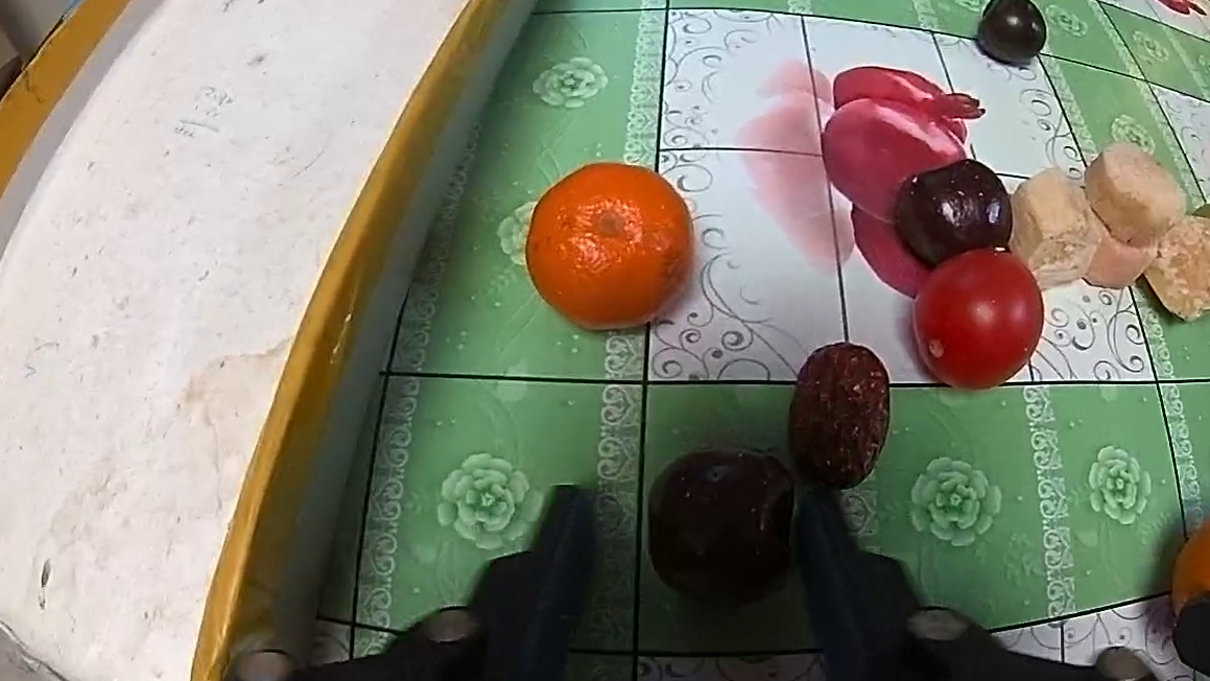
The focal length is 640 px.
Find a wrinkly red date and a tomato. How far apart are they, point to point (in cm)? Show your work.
Wrinkly red date: at (838, 414), depth ≈ 12.1 cm
Tomato: at (978, 318), depth ≈ 12.4 cm
Difference in the image plane ≈ 3.6 cm
Depth difference = 12.4 − 12.1 = 0.3 cm
Total distance = √(difference in the image plane² + depth difference²) = √(3.6² + 0.3²) = 3.6 cm
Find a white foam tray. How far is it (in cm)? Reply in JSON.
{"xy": [149, 237], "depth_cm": 14.5}
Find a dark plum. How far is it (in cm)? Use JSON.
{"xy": [720, 524], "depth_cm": 10.7}
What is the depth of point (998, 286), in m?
0.125
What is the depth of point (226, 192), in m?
0.154
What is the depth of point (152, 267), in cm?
14.2
